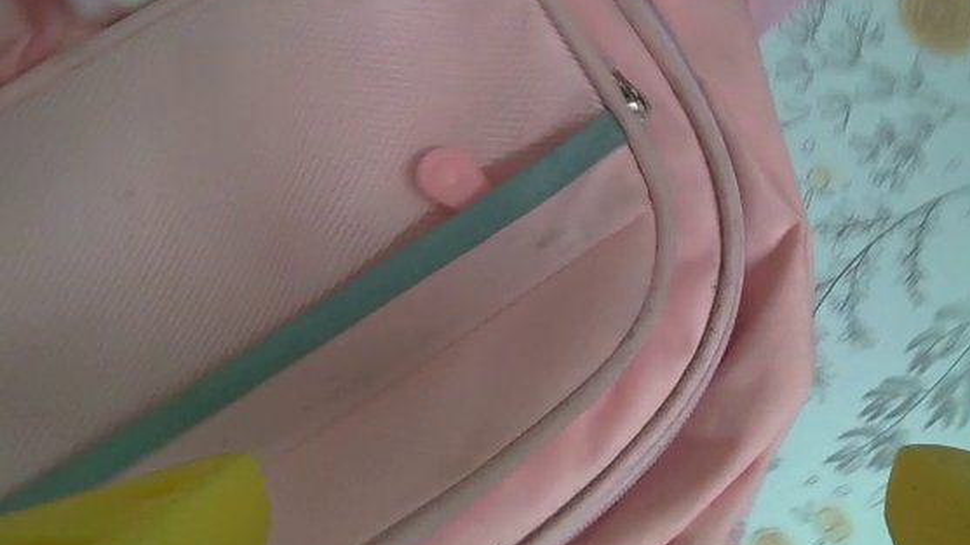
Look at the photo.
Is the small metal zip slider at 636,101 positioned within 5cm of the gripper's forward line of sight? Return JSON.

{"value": true}

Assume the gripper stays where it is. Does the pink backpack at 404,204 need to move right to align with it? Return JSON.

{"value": true}

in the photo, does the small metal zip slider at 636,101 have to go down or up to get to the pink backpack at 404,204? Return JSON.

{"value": "down"}

